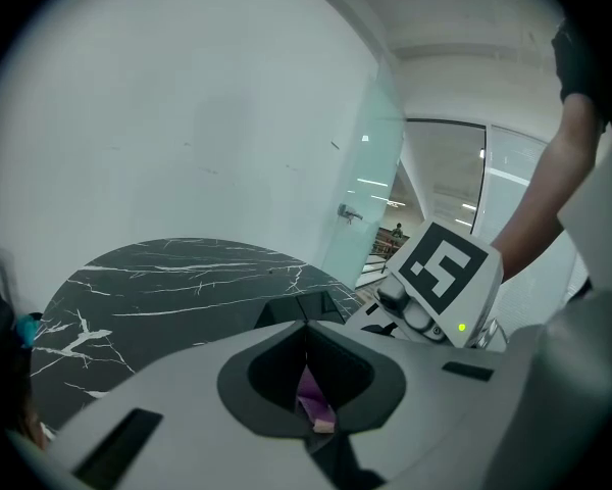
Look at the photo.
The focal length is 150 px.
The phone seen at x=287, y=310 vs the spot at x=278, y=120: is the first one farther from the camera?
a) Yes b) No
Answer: b
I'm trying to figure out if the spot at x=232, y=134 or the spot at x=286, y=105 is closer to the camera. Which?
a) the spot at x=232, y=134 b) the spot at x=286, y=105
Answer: a
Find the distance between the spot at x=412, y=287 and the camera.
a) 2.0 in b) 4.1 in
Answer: b
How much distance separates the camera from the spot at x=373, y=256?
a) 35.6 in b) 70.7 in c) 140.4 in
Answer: c
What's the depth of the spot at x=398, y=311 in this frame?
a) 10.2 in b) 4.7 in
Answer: b
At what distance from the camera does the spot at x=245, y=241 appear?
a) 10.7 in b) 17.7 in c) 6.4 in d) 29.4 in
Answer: d
